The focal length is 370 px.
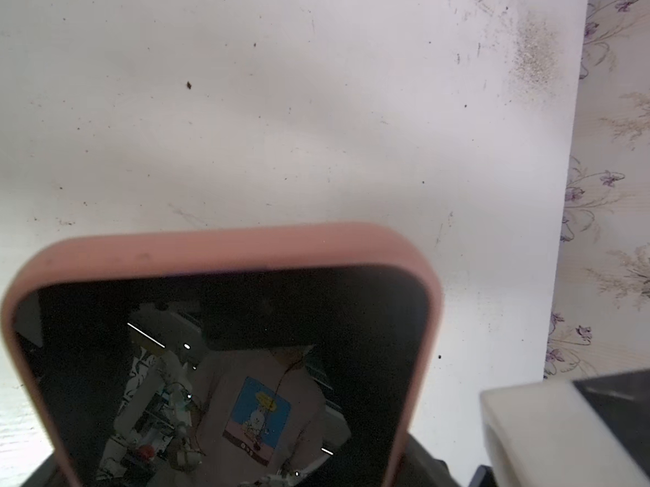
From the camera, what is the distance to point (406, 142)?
13.96 inches

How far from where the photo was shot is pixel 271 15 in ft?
0.802

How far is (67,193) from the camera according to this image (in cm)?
16.5

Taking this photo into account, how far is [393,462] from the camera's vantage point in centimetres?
8.7

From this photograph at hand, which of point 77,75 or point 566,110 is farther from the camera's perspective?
point 566,110

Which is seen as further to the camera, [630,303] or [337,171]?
[630,303]

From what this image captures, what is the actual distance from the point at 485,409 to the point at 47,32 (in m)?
0.228

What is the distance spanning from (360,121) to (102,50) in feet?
0.649

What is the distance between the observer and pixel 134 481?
86 mm

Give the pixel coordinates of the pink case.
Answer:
[214,247]

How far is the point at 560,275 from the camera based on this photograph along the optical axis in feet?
2.279

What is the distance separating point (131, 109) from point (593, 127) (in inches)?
27.74

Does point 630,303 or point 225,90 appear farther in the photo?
point 630,303

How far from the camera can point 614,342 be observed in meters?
0.649

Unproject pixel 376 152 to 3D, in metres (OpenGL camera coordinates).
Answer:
(0.038, 0.070, -0.327)

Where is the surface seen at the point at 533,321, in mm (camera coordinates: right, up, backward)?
(264, -98, -573)

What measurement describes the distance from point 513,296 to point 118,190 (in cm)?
48.7

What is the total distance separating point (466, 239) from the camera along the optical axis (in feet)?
1.437
